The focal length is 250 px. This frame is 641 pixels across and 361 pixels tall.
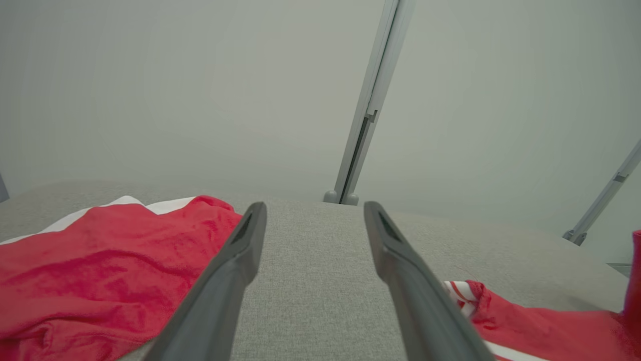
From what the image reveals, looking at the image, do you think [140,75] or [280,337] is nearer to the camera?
[280,337]

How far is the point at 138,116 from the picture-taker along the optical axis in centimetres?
61.6

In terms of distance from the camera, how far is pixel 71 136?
61.7cm

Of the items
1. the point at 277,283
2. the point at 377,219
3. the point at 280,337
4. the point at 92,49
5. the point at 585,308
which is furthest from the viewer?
the point at 92,49

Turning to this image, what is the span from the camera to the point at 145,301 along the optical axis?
0.191 meters

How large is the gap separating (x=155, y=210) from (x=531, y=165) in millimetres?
1069

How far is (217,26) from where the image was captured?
54.6 cm

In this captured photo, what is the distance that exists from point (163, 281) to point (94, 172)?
0.705 metres

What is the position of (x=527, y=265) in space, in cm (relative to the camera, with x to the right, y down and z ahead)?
(32.5, 11.6, 37.8)

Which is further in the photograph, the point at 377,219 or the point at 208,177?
the point at 208,177

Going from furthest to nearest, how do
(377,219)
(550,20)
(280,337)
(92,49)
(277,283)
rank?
1. (550,20)
2. (92,49)
3. (277,283)
4. (280,337)
5. (377,219)

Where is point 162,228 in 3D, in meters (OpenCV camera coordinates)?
(-0.147, 0.033, 0.225)

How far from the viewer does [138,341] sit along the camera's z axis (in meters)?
0.170

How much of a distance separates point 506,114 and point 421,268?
2.881ft

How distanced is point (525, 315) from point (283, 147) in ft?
2.021

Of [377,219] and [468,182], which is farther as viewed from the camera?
[468,182]

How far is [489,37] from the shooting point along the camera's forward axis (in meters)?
0.617

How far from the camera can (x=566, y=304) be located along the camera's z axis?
0.309 metres

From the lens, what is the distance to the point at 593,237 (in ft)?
3.240

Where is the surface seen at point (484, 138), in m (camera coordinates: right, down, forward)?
(0.508, -0.167, 0.757)

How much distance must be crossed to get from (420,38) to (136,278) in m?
0.730

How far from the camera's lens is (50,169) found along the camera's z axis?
0.651 m

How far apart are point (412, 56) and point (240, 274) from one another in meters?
0.713
